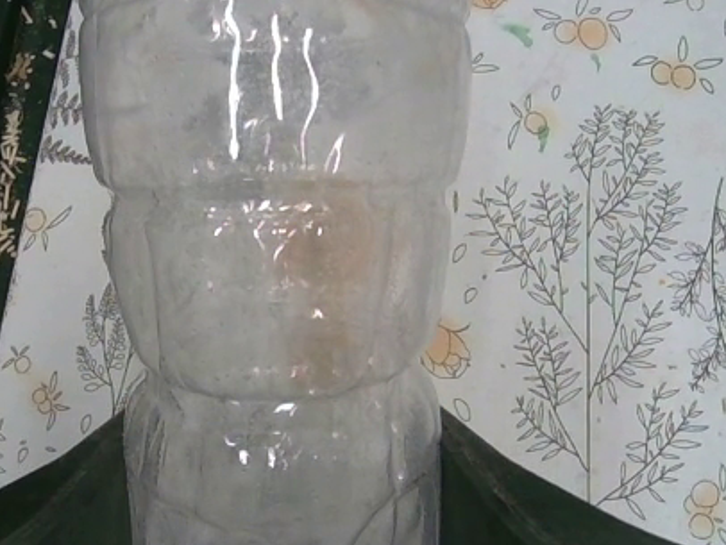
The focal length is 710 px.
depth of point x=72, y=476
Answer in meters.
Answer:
0.095 meters.
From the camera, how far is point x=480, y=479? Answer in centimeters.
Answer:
10.1 centimeters.
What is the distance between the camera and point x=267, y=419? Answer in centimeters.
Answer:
8.8 centimeters.
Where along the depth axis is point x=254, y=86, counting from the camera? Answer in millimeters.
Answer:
84 millimeters.
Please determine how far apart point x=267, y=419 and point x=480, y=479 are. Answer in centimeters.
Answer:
3.4 centimeters.
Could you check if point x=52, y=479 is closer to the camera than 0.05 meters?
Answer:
No.
